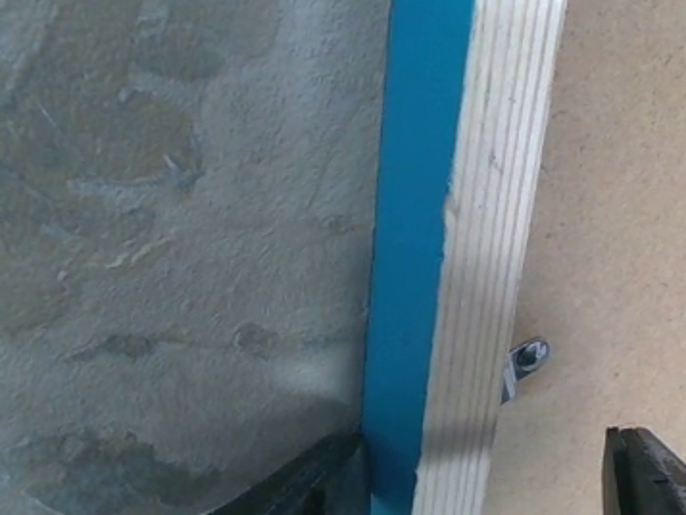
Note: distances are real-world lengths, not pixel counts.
The Euclidean distance from the spot at (273,143) to the spot at (548,16) measures 4cm.
The spot at (183,93) and the spot at (331,277) differ in depth, and the closer of them is the spot at (183,93).
Of the two, the spot at (112,435) and the spot at (548,16), the farther is the spot at (112,435).
The spot at (273,143) appears at a camera distance of 12cm.
Taking depth into account, the spot at (331,277) and the spot at (183,93) are 4cm apart.
Looking through the camera, the spot at (141,220) is about 12cm away.
